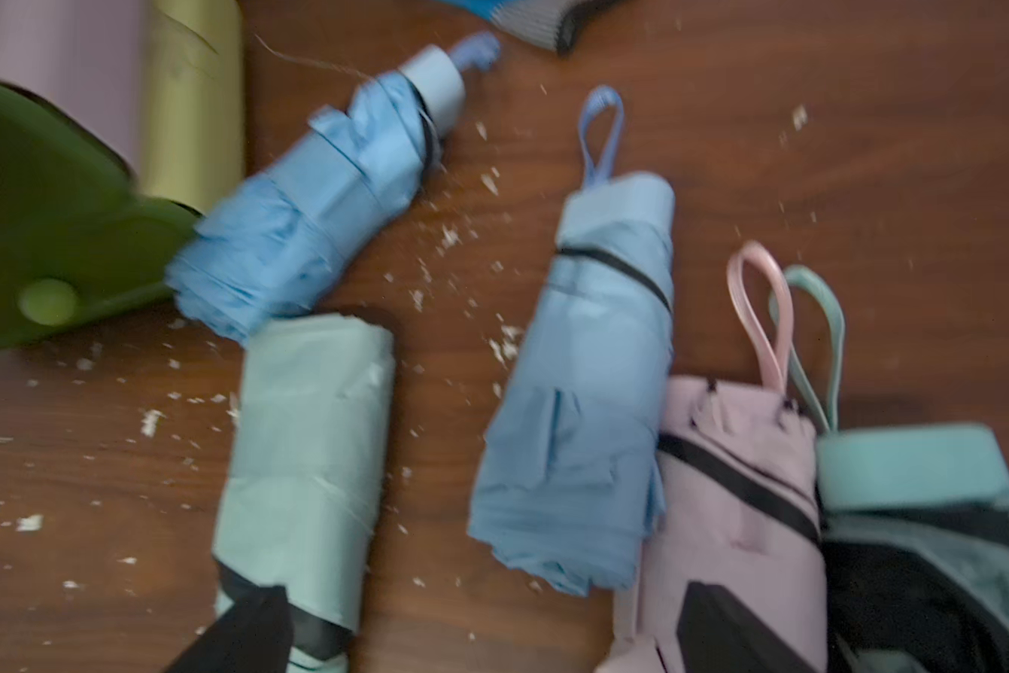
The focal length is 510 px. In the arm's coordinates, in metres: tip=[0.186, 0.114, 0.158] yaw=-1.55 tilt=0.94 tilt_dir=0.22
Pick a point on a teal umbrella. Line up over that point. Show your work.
Teal umbrella: pixel (968, 562)
Going straight down, the gripper lands at: (546, 605)
Gap right in the picture ~ 0.131 m
Gap up in the picture ~ 0.012 m
Picture right, in the arm's axes = (cos(yaw), sin(yaw)) = (cos(-1.55), sin(-1.55)) = (0.021, -1.000)
Picture up, in the arm's axes = (-sin(yaw), cos(yaw)) = (1.000, 0.021)
Move = gap right * picture right + gap up * picture up = 0.131 * (0.021, -1.000) + 0.012 * (1.000, 0.021) = (0.015, -0.131) m
Target = tip + move = (0.186, 0.114) + (0.015, -0.131) = (0.201, -0.017) m
Distance to move = sqrt(0.015**2 + (-0.131)**2) = 0.132 m
Lined up to begin with (within 0.02 m)? 0.132 >= 0.02, so no
